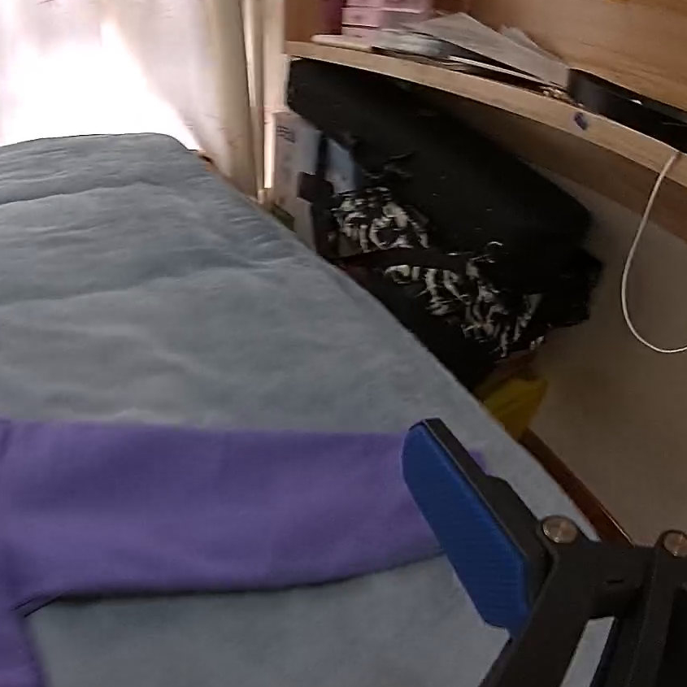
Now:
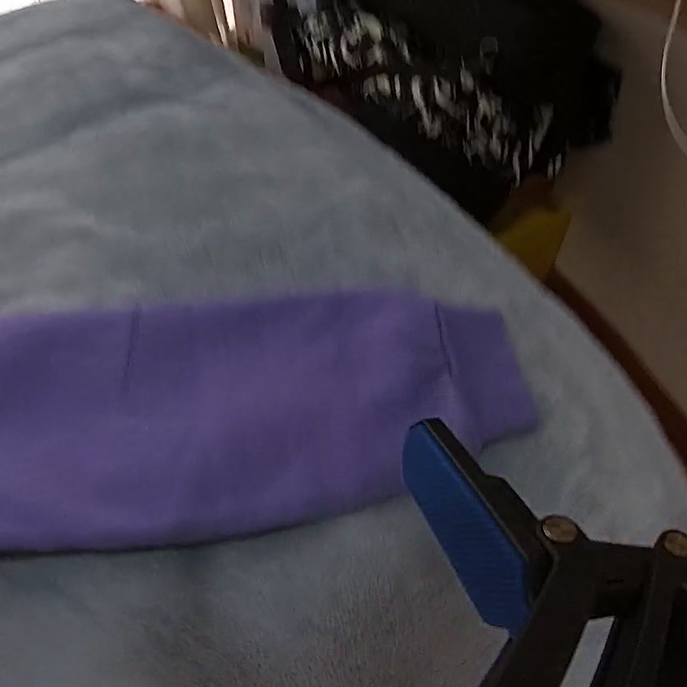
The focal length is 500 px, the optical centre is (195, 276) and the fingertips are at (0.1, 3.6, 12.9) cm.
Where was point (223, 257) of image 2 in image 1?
[289, 401]
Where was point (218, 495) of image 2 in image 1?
[294, 557]
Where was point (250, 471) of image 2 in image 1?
[316, 543]
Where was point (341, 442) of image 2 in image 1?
[377, 528]
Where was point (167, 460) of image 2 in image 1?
[256, 534]
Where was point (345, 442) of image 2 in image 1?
[379, 528]
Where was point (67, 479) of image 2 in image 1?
[179, 542]
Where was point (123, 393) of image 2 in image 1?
[219, 488]
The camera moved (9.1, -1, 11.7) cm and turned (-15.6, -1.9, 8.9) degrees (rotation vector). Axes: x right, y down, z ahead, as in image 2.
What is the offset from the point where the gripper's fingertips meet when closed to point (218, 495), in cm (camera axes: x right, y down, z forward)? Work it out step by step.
Match in image 1: (294, 557)
Lens distortion: too large to triangulate
Estimated depth ≈ 22.0 cm
Right of the camera ≈ 1.1 cm
Down from the camera ≈ 10.3 cm
Offset = (right, down, depth) − fingertips = (1.1, 10.3, 22.0) − (0.1, 3.6, 12.9) = (1.0, 6.7, 9.1) cm
Between the fingers? no
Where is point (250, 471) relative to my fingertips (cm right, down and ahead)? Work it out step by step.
Match in image 1: (316, 543)
Lens distortion: too large to triangulate
Estimated depth ≈ 22.7 cm
Right of the camera ≈ 2.7 cm
Down from the camera ≈ 9.4 cm
Offset = (right, down, depth) − fingertips = (2.7, 9.4, 22.7) − (0.1, 3.6, 12.9) = (2.6, 5.8, 9.8) cm
Between the fingers? no
